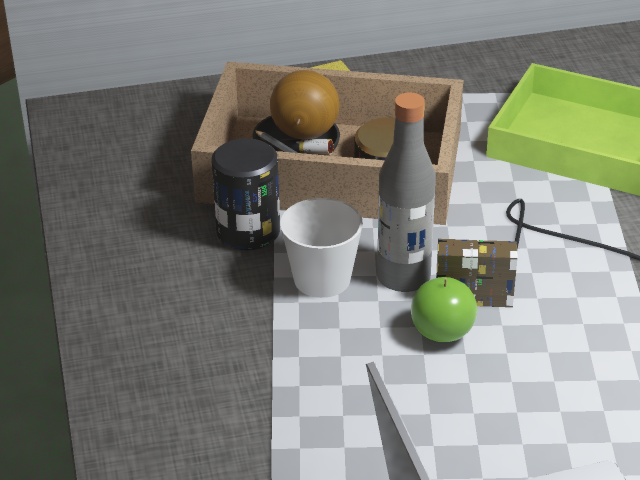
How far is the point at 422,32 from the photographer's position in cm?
220.8

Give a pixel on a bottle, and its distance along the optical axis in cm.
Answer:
(406,202), 153.0 cm

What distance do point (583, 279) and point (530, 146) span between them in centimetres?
22.0

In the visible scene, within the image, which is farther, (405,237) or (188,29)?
(188,29)

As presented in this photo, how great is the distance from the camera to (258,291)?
63.49 inches

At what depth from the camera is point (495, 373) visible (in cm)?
150.4

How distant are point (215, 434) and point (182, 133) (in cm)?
53.5

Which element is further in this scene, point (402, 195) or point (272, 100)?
point (272, 100)

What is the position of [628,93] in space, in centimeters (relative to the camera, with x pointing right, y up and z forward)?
(39.3, 18.6, 185.3)

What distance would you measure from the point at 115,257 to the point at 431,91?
1.474 ft

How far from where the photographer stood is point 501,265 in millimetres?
1548

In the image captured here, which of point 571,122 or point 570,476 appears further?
point 571,122

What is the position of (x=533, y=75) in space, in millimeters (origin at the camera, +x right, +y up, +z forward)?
(278, 214, 1898)

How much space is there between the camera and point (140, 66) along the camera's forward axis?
2.133 m

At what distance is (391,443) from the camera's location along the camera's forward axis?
121.9 centimetres

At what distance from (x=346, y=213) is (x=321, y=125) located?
168mm

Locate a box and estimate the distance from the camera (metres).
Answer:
(481,268), 1.552 metres

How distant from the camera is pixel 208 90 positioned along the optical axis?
1937 mm

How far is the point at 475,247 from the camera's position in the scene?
155.4 centimetres
